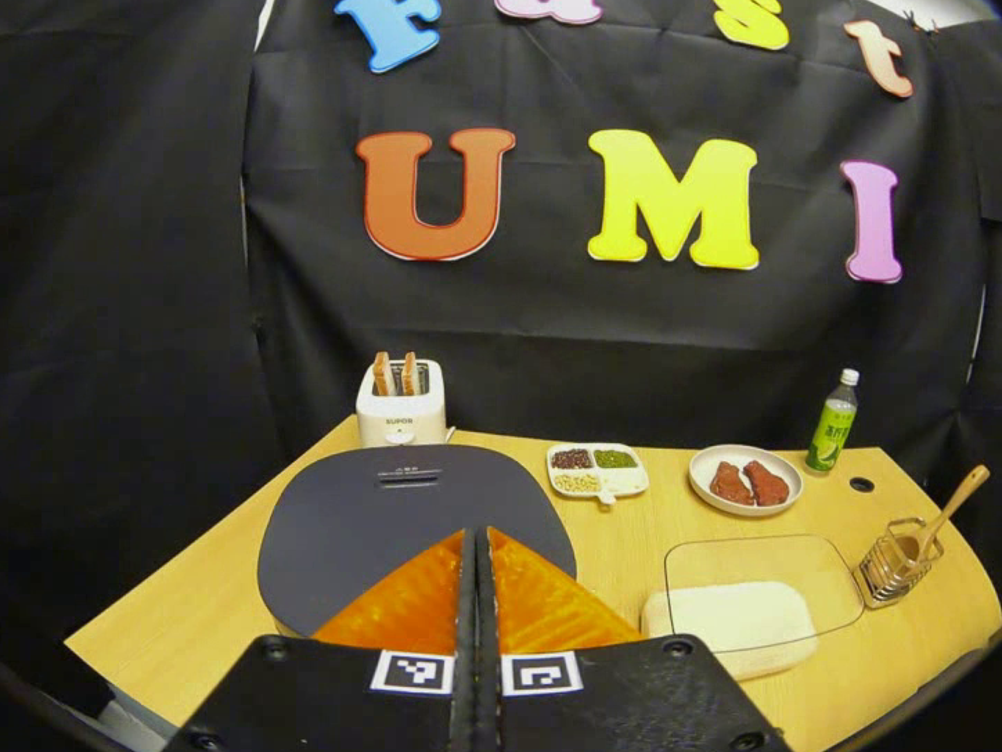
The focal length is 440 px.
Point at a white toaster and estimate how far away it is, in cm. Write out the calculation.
Location: (400, 417)
Endpoints: (356, 405), (444, 400)
Size in the image = √((444 - 356)² + (405 - 400)²) = 88 px
Real size ≈ 11.8 cm
Depth = focal length × real size / size in the image = 440 × 11.8 / 88 = 59.0 cm
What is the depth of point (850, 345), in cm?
73.0
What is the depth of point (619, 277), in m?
0.81
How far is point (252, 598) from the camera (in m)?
0.35
